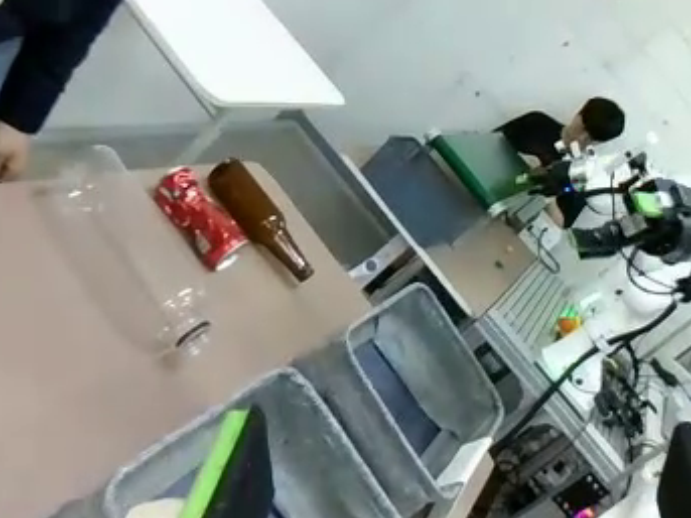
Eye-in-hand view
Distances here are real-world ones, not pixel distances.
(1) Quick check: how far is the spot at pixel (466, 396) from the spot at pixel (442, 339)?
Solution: 87 mm
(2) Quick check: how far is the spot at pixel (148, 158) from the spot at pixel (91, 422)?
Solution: 2126 mm
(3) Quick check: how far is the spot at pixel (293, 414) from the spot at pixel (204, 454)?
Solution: 92 mm
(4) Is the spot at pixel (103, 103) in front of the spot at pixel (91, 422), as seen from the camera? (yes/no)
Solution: no
